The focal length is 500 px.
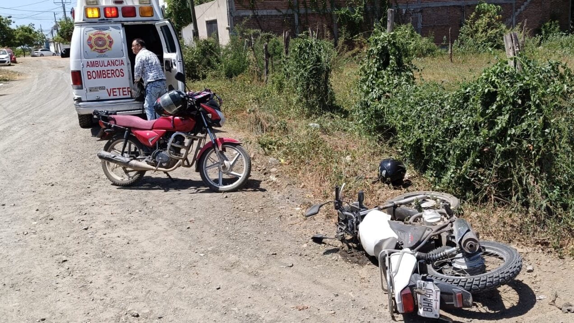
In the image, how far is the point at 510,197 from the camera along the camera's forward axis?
5.04 m

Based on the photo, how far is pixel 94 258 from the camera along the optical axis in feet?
15.2

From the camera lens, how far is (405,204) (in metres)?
4.82

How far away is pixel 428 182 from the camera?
19.7 ft

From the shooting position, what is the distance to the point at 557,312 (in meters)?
3.63

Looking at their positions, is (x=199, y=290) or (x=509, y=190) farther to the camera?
(x=509, y=190)

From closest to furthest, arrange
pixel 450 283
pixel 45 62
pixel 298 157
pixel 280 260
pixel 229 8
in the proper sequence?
pixel 450 283
pixel 280 260
pixel 298 157
pixel 229 8
pixel 45 62

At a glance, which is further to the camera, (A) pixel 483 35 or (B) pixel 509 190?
(A) pixel 483 35

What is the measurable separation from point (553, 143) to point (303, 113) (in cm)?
589

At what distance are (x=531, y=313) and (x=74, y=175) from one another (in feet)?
20.0

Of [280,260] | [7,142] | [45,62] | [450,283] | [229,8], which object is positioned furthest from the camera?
[45,62]

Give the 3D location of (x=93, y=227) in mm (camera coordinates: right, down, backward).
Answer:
(-2065, 697, -5363)

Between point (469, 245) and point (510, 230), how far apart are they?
1379mm

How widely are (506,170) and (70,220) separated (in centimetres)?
465

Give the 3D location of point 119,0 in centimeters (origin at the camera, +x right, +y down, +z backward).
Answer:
(-305, -293, -917)

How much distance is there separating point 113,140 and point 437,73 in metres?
12.5

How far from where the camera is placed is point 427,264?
12.3ft

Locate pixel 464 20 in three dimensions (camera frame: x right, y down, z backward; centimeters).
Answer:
(1030, -819, -2919)

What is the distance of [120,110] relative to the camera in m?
9.14

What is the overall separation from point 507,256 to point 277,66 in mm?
10410

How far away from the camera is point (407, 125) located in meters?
6.26

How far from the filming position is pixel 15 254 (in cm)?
473

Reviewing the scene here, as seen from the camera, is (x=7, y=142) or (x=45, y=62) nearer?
(x=7, y=142)
